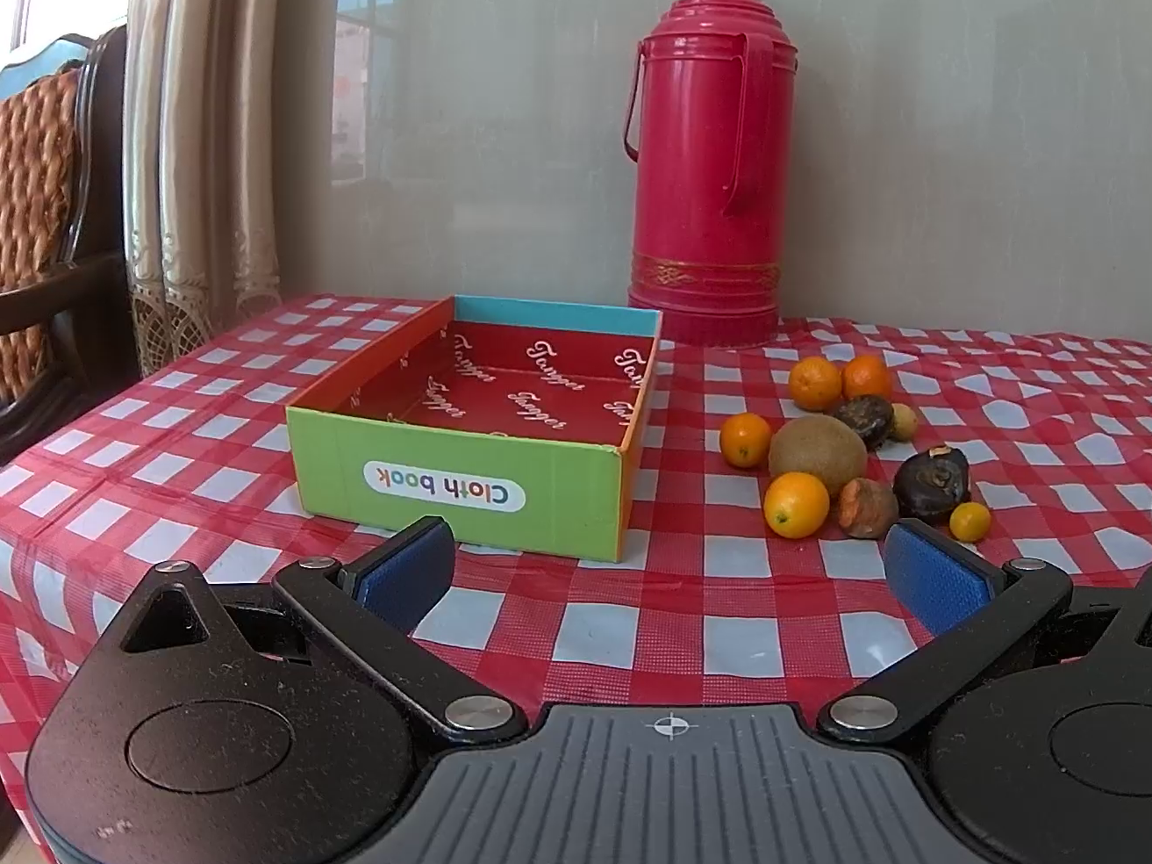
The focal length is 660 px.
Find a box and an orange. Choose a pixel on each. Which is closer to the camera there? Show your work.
Box: at (528, 446), depth: about 24.3 cm
Orange: at (796, 501), depth: about 28.0 cm
Comparison: 24.3 < 28.0
Answer: box
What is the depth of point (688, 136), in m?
0.502
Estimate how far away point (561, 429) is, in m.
0.377
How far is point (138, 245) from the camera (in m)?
0.526
